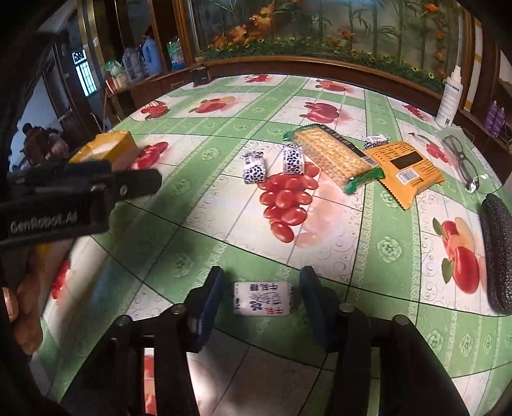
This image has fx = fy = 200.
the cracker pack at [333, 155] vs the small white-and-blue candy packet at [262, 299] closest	the small white-and-blue candy packet
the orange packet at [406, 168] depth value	15.9 cm
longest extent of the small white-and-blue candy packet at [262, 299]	3.3 cm
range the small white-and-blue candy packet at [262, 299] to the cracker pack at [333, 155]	14.0 cm
